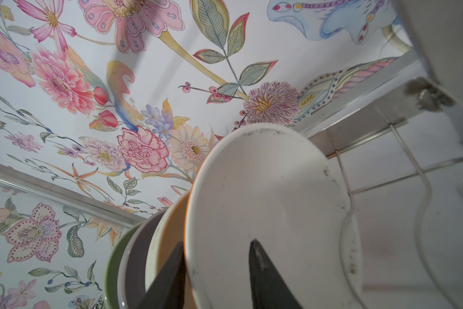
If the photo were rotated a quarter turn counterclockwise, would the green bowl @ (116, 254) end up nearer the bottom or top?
bottom
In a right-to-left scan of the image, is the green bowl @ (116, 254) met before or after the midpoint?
after
